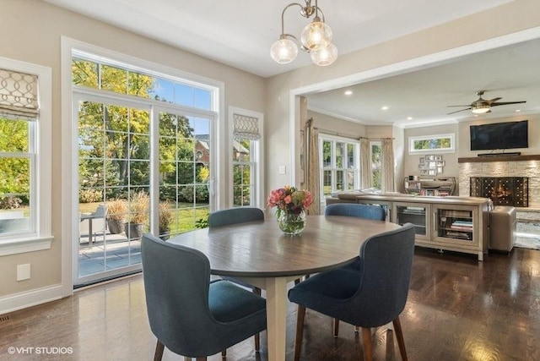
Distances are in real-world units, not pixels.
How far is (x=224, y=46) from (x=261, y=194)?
7.26 feet

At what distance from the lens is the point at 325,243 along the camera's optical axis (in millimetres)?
1747

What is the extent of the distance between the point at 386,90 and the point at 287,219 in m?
4.60

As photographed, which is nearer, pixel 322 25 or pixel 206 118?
pixel 322 25

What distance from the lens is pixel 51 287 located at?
9.02 ft

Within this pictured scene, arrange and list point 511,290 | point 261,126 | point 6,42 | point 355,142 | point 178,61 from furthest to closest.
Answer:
point 355,142
point 261,126
point 178,61
point 511,290
point 6,42

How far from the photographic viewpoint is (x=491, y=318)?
2.40m

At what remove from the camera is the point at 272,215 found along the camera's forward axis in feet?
15.3

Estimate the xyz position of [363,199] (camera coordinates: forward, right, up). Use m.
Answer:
(5.03, 1.58, -0.32)

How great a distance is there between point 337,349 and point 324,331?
0.76 feet

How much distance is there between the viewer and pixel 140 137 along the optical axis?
3.49m

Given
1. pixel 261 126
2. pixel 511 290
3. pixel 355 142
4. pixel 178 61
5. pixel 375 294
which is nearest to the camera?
pixel 375 294

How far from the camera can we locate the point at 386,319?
152 centimetres

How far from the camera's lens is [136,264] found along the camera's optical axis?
3.52 m

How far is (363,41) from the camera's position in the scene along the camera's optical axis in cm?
350

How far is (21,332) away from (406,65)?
4.29 m

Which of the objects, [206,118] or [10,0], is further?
[206,118]

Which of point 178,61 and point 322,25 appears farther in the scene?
point 178,61

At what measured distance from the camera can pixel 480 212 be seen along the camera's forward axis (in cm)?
401

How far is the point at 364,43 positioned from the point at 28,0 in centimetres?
341

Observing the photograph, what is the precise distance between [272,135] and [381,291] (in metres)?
3.53

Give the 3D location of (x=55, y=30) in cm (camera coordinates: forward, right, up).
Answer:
(276, -200, 139)

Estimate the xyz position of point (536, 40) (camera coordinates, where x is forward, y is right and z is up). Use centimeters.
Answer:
(266, 239, 126)
